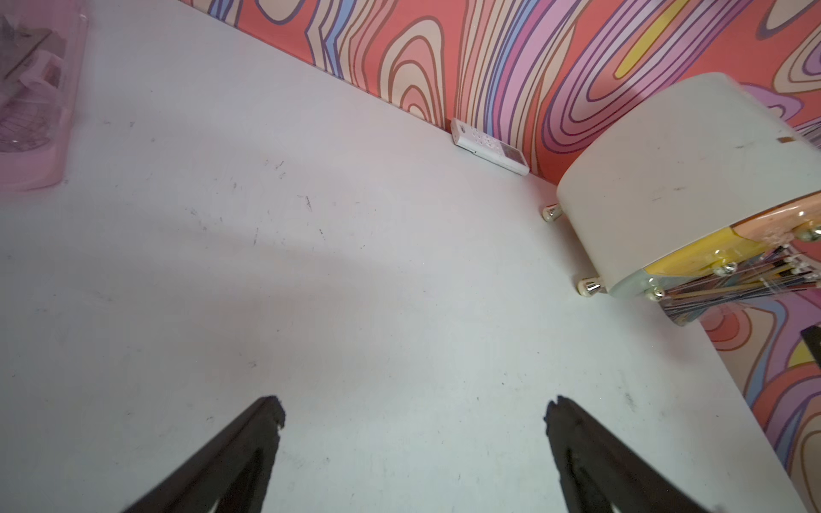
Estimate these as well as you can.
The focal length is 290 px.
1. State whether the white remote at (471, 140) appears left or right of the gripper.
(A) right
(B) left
(A)
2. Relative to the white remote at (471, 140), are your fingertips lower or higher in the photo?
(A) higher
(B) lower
(B)
